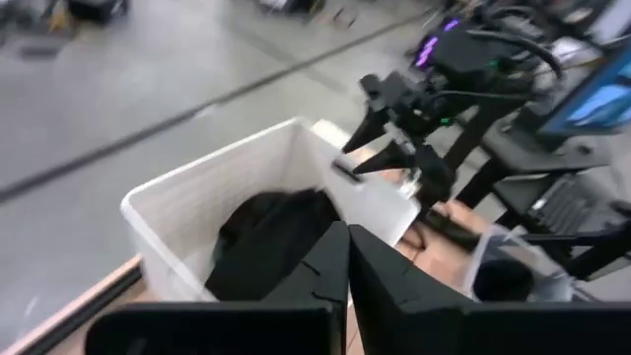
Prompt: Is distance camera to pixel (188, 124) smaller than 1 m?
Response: no

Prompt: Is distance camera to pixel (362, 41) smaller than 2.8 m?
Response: no

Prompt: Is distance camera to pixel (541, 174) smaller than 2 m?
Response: yes

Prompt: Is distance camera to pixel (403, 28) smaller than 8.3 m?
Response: yes

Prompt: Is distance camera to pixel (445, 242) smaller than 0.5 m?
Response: no

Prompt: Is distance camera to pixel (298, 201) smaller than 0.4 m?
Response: no

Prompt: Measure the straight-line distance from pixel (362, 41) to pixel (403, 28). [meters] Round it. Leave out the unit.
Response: 1.2

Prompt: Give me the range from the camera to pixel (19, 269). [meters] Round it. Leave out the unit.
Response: 1.3

